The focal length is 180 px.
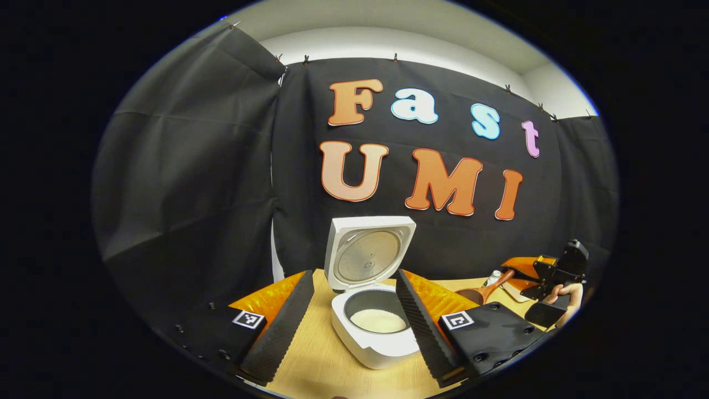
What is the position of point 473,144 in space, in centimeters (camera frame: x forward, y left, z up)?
(68.6, -58.0, 32.1)

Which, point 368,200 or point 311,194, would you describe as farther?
point 311,194

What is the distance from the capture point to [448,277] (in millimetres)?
800

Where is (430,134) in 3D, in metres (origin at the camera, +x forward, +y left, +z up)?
(0.721, -0.349, 0.355)

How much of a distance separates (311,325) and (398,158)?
825 millimetres

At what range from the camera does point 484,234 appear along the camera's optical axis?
0.74 m

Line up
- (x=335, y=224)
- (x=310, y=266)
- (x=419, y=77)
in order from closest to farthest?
(x=335, y=224) < (x=419, y=77) < (x=310, y=266)

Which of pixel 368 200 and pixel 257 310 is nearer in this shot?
pixel 257 310

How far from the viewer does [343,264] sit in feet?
1.32

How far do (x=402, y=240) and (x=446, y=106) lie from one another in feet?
2.54

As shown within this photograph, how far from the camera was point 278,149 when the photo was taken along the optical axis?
0.84 m

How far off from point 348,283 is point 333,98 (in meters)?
0.92

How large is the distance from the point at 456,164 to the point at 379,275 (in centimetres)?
64.7

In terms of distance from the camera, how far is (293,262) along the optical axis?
3.149ft

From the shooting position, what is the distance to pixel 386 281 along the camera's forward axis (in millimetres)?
722

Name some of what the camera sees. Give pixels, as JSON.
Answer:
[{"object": "white rice cooker", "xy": [376, 343]}, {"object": "pale wooden tabletop", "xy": [316, 360]}, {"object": "wooden spoon", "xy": [482, 292]}]

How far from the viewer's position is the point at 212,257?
0.49 meters

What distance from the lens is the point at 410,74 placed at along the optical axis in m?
0.68
